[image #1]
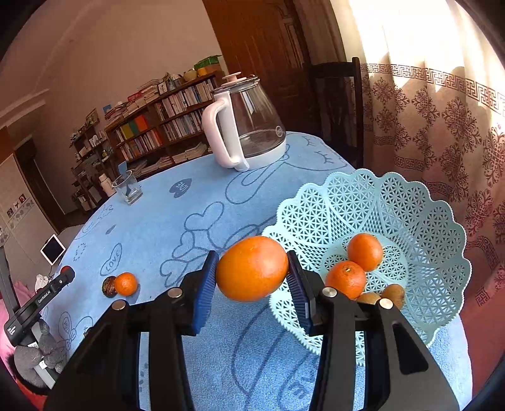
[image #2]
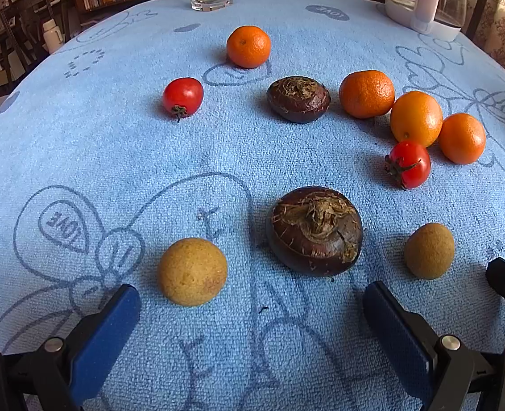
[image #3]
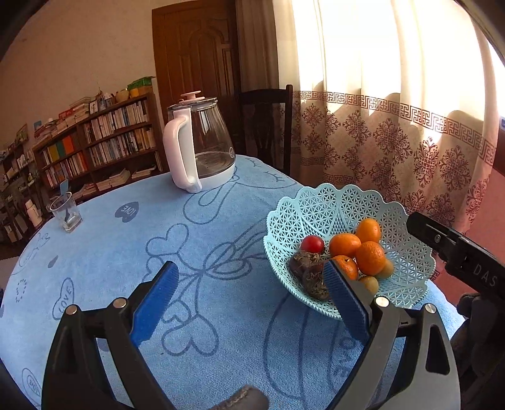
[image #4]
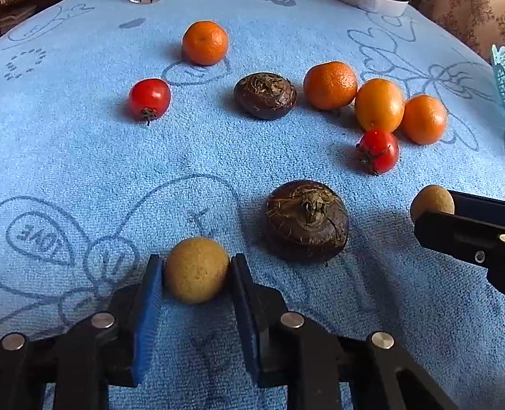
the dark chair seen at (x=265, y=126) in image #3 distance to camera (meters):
1.182
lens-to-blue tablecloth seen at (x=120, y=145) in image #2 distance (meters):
0.164
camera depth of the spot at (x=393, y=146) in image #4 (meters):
0.167
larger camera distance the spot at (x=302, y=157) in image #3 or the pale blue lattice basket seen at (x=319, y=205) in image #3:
spot at (x=302, y=157) in image #3
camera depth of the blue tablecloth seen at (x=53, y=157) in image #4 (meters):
0.159
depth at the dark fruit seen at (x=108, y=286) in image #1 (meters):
0.232
